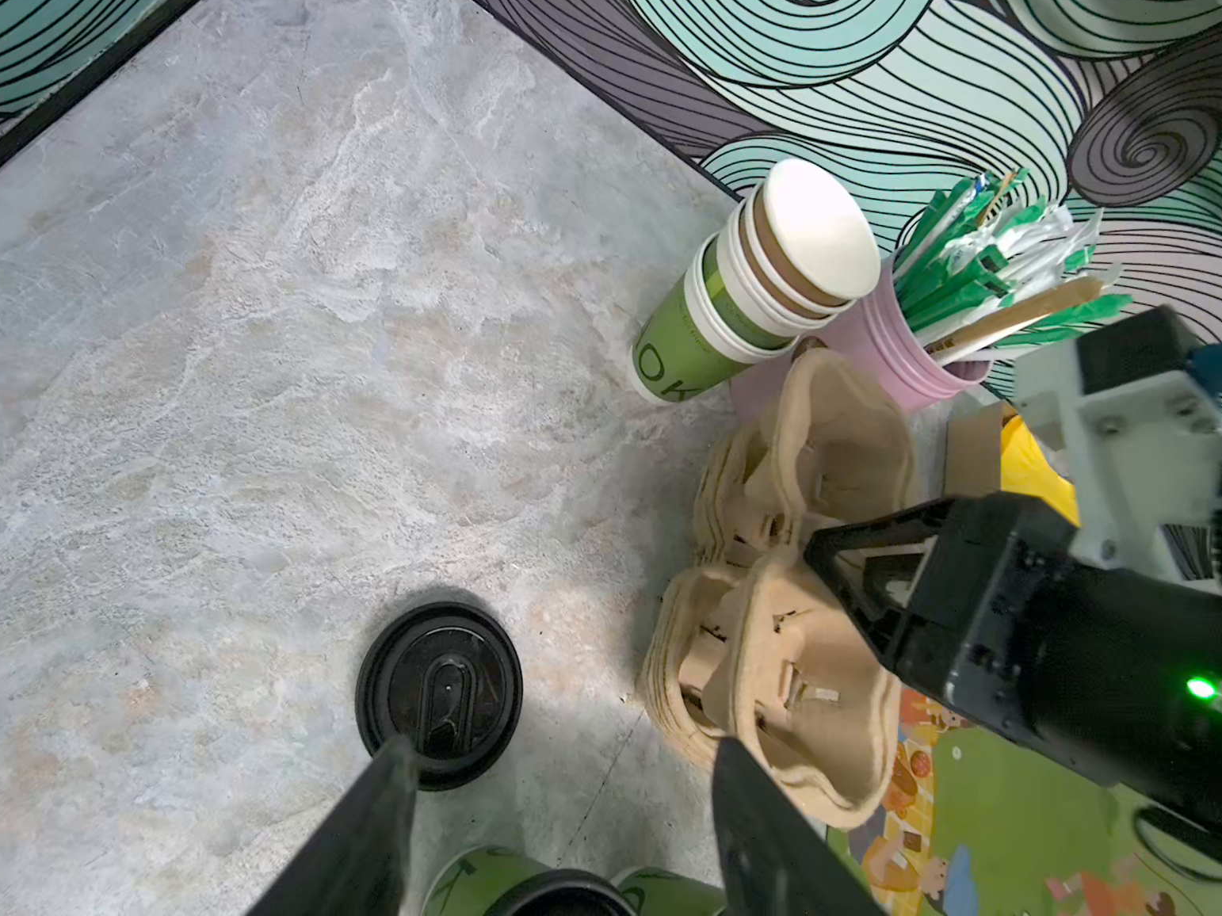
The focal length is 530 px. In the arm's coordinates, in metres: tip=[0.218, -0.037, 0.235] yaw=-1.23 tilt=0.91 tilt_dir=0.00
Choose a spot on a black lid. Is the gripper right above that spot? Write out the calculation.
Black lid: at (440, 680)
Going straight down, the gripper lands at: (397, 708)
Offset right in the picture ≈ 0.021 m
Offset up in the picture ≈ 0.012 m
Picture right, in the arm's axes = (cos(yaw), sin(yaw)) = (cos(-1.23), sin(-1.23)) = (0.334, -0.942)
Picture up, in the arm's axes = (-sin(yaw), cos(yaw)) = (0.942, 0.334)
Move = offset right · picture right + offset up · picture up = 0.021 · (0.334, -0.942) + 0.012 · (0.942, 0.334) = (0.018, -0.016) m
Goal = tip + move = (0.218, -0.037) + (0.018, -0.016) = (0.236, -0.053) m
Distance to move = √(0.018² + (-0.016)²) = 0.024 m
Lined up (within 0.02 m)? 0.024 ≥ 0.02, so no
